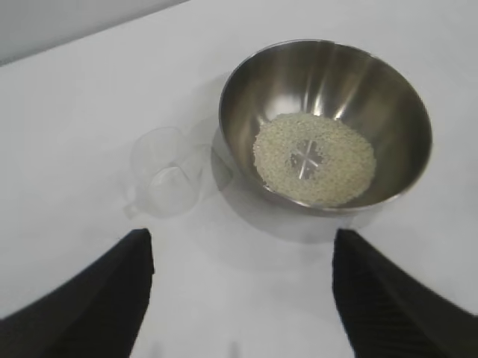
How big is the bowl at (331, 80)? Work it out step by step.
Actual size ~ 20.7 cm
Opposite edges: (220, 101), (429, 155)
Apparent size = sqrt((429 - 220)**2 + (155 - 101)**2) = 216 px
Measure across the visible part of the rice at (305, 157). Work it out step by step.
Actual size ~ 14.2 cm
Opposite edges: (253, 146), (373, 173)
Apparent size = sqrt((373 - 253)**2 + (173 - 146)**2) = 123 px
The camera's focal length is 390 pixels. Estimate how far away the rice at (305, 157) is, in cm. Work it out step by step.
Distance = focal length * actual size / apparent size = 390 * 14.2 / 123 = 45.0 cm
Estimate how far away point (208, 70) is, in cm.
52.3
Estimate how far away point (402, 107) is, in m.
0.422
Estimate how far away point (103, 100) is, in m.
0.485
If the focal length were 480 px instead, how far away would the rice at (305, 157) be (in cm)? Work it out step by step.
Distance = focal length * actual size / apparent size = 480 * 14.2 / 123 = 55.4 cm
